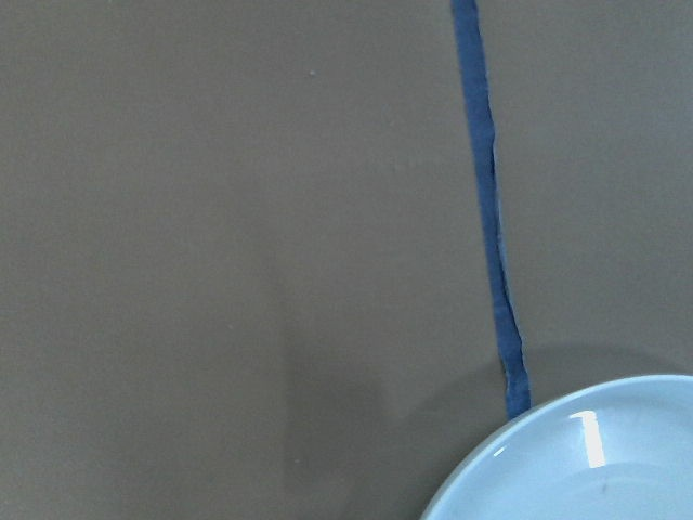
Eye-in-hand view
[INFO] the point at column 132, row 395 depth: 16 cm.
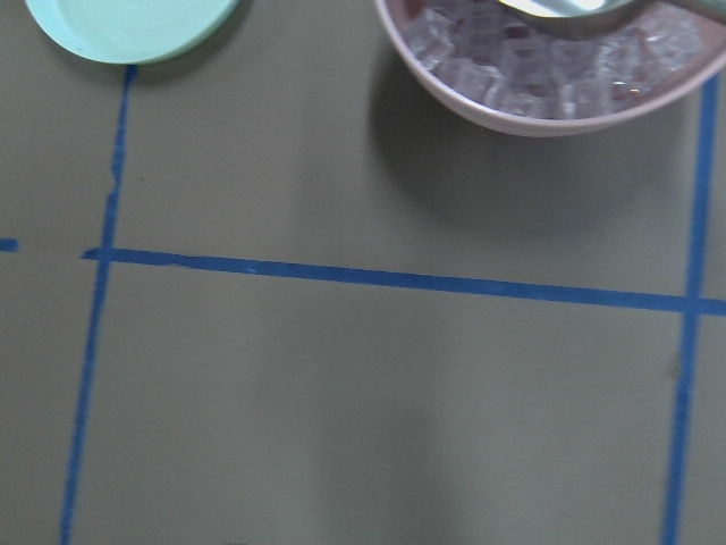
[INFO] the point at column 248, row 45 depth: 38 cm.
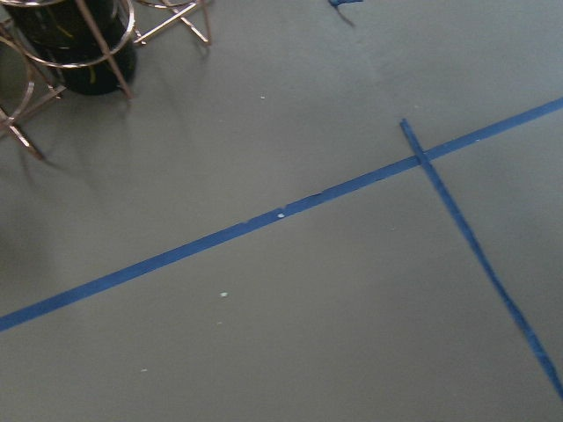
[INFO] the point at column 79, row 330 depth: 30 cm.
